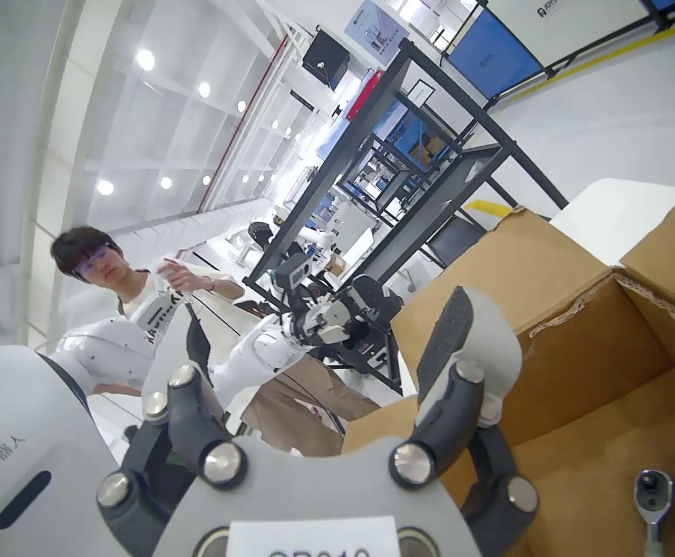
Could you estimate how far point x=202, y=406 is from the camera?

~7.2 centimetres

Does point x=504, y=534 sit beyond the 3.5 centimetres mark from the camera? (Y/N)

Y

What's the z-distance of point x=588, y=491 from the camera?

~22.9 centimetres

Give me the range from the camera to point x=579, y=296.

~22.1 centimetres

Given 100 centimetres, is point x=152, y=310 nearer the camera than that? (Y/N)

Y

